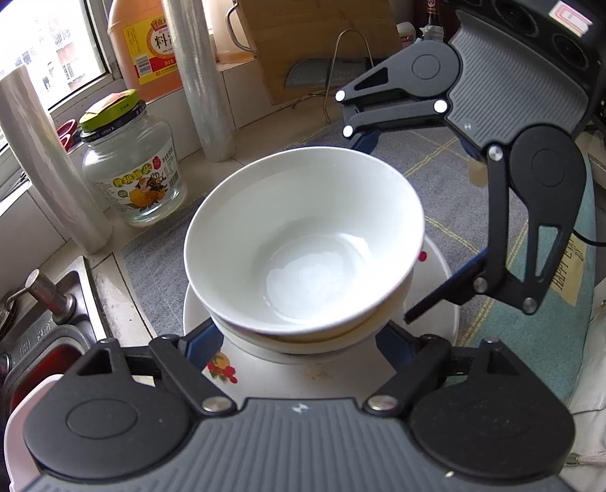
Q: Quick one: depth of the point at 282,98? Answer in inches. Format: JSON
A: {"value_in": 14.1}
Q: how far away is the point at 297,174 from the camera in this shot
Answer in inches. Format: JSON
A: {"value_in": 6.0}
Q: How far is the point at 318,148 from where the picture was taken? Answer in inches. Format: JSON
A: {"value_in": 5.7}
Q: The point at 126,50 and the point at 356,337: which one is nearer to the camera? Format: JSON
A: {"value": "point at 356,337"}
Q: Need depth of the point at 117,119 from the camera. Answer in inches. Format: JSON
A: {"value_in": 8.5}
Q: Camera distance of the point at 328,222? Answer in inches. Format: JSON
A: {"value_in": 6.2}
